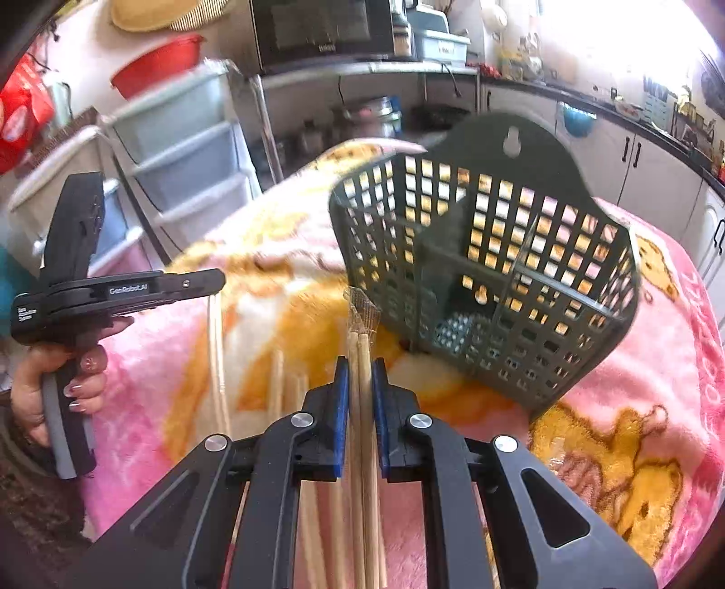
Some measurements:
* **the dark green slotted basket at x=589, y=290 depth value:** 14.0 centimeters
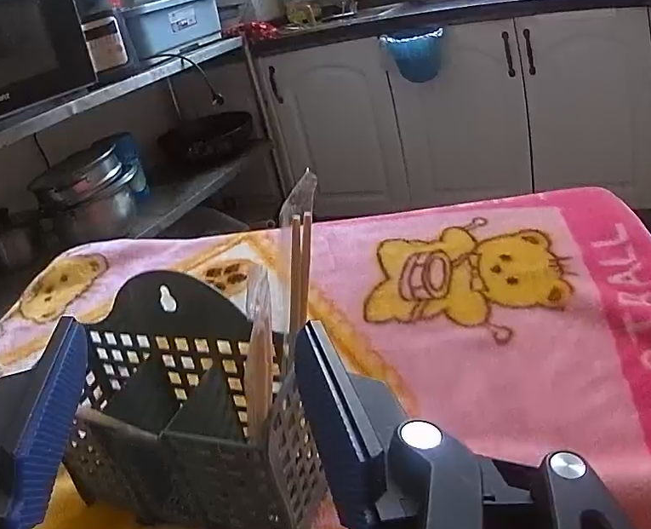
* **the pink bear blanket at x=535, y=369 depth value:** 38.6 centimeters
